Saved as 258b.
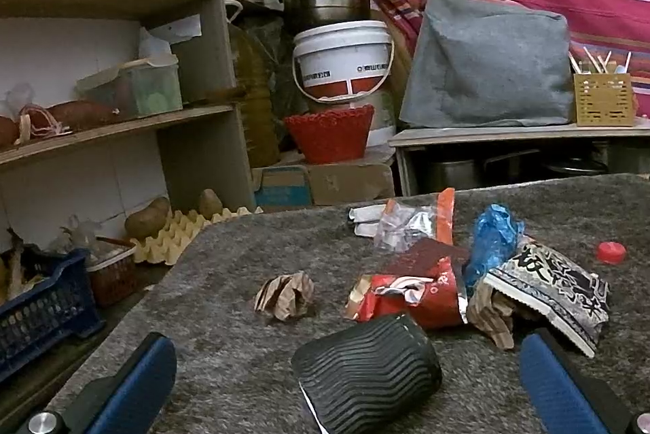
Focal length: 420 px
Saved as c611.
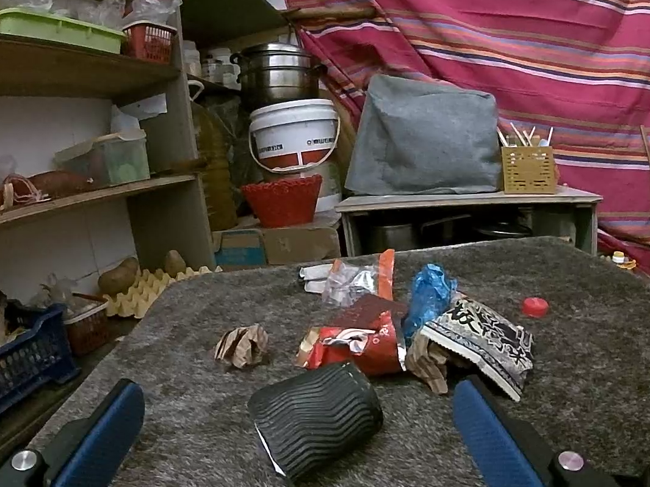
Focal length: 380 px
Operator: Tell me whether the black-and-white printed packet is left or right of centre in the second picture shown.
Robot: right
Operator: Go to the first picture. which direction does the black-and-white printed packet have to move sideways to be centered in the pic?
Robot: left
